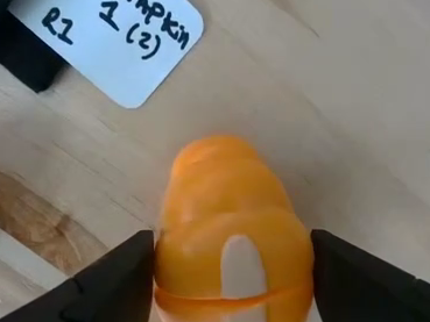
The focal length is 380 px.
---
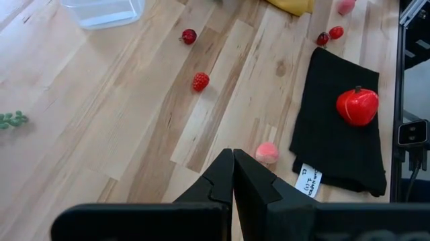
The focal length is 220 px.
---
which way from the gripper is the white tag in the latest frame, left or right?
Right.
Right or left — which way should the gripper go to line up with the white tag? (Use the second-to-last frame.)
Left.
